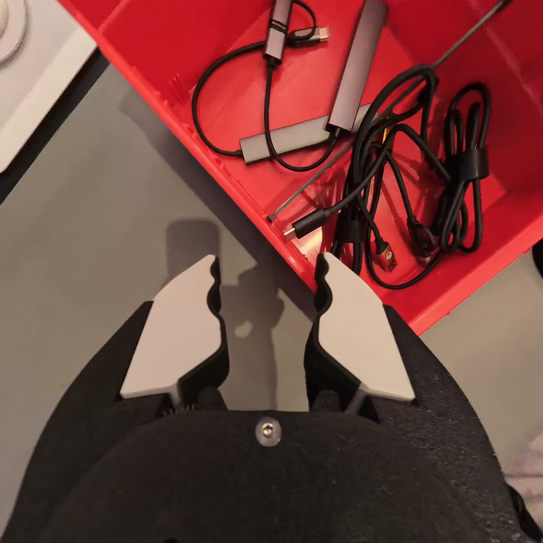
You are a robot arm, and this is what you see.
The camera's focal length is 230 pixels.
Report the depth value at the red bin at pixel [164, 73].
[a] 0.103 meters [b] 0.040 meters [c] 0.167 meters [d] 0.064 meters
[c]
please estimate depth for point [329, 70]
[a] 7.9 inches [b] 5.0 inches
[a]
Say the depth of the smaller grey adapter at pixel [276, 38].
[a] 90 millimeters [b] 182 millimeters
[b]
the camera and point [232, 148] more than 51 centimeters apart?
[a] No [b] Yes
[a]
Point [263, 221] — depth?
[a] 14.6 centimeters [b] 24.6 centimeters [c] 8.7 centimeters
[a]
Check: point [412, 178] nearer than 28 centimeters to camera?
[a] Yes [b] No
[a]
